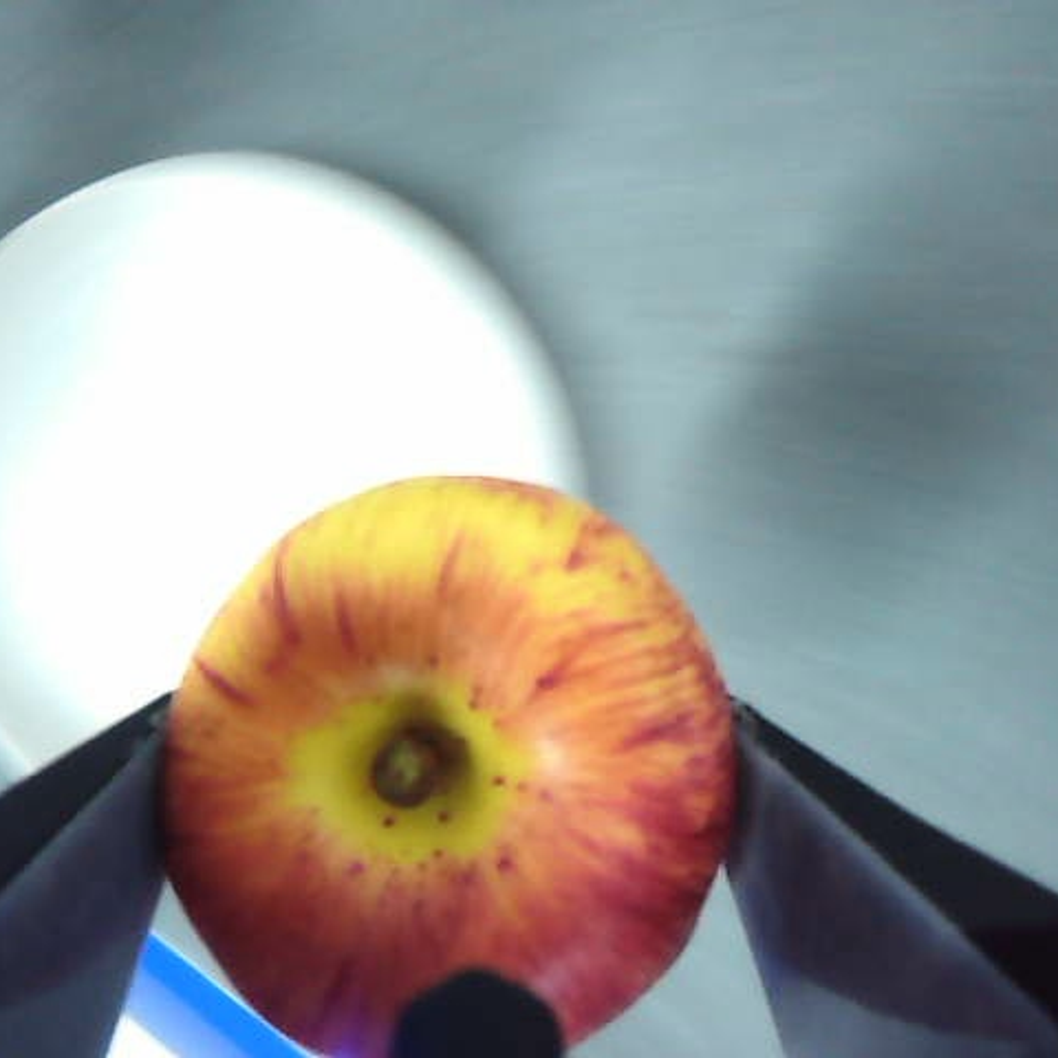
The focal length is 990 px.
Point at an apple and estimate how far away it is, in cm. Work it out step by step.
Pixel: (450, 759)
Edges: (166, 768), (732, 768)
Apparent span = 732 - 166 = 566 px
True span ≈ 6.4 cm
Depth = focal length * true span / apparent span = 990 * 6.4 / 566 = 11.2 cm
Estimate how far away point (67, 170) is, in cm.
31.7
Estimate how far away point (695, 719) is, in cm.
10.9
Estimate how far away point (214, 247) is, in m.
0.295
